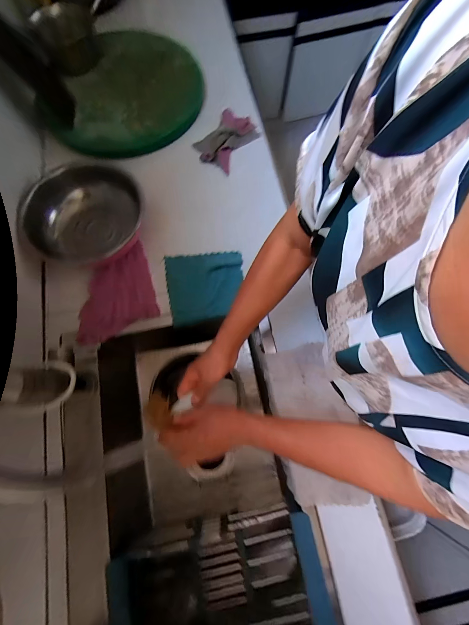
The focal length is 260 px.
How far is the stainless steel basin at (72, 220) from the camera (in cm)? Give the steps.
Opposite edges: (16, 214), (141, 214)
Physical size ≈ 28.4 cm
Size in pixels = 141 - 16 = 125 px
Distance = focal length · physical size / size in pixels = 260 · 28.4 / 125 = 59.1 cm
